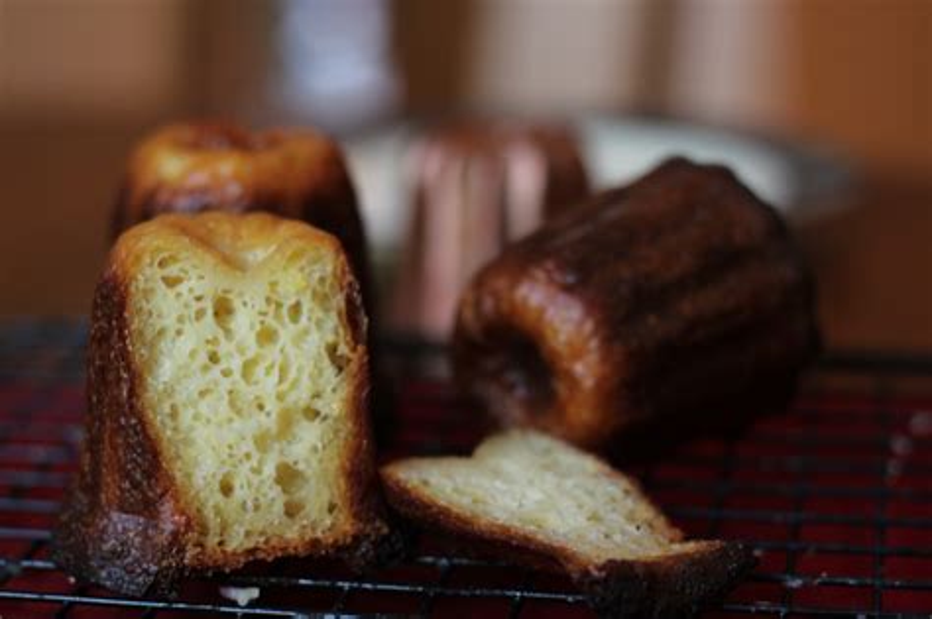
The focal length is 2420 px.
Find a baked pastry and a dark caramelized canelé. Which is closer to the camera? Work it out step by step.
Baked pastry: at (223, 405), depth: about 33.2 cm
Dark caramelized canelé: at (640, 313), depth: about 37.2 cm
Depths: 33.2 < 37.2
Closer: baked pastry
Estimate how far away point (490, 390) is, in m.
0.392
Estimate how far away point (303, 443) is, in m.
0.337
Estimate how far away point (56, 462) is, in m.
0.395
